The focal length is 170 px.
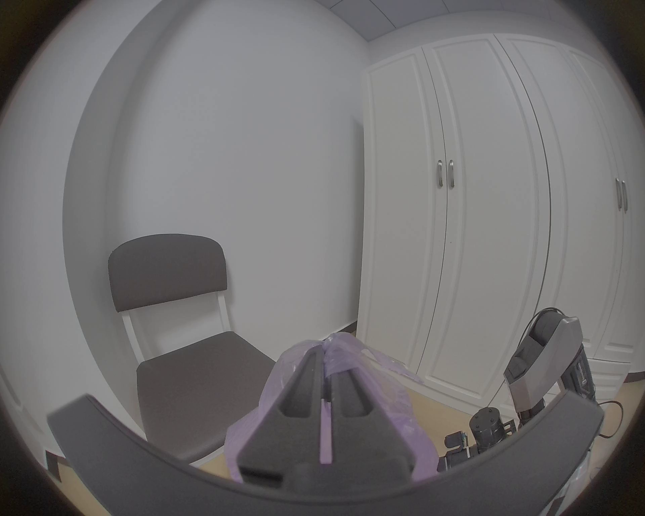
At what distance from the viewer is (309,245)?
0.91m

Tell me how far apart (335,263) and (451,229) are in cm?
67.1

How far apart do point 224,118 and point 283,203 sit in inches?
17.72

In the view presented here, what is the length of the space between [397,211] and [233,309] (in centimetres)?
83.6

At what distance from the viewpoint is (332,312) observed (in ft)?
3.67

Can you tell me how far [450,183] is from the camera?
0.54 metres

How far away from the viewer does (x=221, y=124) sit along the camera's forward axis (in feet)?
1.69

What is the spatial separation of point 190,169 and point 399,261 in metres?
0.92

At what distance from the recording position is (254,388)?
0.35 meters

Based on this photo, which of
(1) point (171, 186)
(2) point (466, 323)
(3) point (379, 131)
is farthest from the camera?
(3) point (379, 131)

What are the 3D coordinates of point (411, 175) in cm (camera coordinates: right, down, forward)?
(38.2, -35.5, 65.2)

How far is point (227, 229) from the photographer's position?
0.62 metres

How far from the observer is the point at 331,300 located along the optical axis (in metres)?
1.09

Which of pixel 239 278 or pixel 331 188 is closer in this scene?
pixel 239 278

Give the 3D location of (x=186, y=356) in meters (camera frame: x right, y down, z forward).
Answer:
(-0.422, 0.305, 0.406)

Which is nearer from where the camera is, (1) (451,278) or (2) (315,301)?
(1) (451,278)

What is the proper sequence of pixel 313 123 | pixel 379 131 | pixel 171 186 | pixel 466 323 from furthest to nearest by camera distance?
pixel 313 123 > pixel 379 131 > pixel 466 323 > pixel 171 186

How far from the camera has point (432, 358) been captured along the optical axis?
644 millimetres

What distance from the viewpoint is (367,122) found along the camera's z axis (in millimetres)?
752

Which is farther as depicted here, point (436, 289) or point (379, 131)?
point (379, 131)

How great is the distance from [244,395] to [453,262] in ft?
2.62

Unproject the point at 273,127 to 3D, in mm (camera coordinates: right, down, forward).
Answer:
(-225, -597, 662)

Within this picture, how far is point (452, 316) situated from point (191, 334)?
105.0cm
